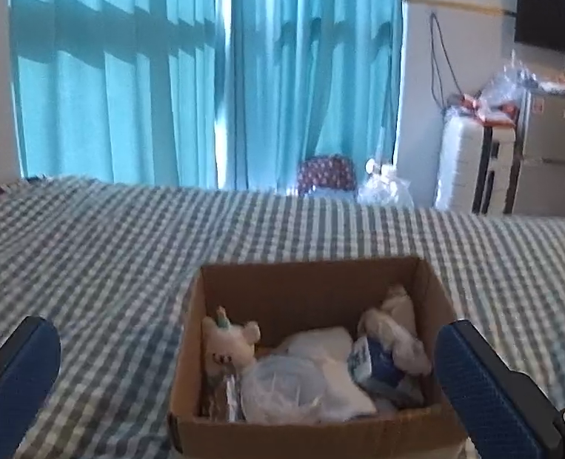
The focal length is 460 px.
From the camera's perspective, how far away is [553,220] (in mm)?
659

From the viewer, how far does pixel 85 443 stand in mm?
336

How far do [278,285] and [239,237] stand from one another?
0.716 feet

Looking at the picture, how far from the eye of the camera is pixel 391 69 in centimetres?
219.4

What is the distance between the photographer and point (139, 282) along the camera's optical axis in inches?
21.47

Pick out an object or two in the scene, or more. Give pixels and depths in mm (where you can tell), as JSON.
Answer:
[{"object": "cardboard box", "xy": [309, 452], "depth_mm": 275}, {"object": "small blue-and-white carton", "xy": [368, 363], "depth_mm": 382}, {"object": "checked bedspread", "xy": [87, 278], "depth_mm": 543}, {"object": "crinkled clear plastic bag", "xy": [283, 386]}, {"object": "soft white plush toy", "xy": [231, 341], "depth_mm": 382}]

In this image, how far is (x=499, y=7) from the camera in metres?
1.891

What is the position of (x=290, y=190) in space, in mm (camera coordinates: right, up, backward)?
(45, 215, -2532)

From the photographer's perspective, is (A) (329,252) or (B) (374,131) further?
(B) (374,131)

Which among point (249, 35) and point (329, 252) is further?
point (249, 35)

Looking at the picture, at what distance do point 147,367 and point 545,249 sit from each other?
0.556 m

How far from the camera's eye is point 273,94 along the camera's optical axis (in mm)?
2323

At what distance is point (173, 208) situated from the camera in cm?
73.4

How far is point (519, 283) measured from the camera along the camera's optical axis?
54.5 centimetres

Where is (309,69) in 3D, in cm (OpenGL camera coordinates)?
(15.1, 83.1, -228.1)

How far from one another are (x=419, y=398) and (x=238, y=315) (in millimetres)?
193

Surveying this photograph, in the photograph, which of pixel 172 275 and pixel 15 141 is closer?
pixel 172 275

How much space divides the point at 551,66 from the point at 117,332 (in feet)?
7.630
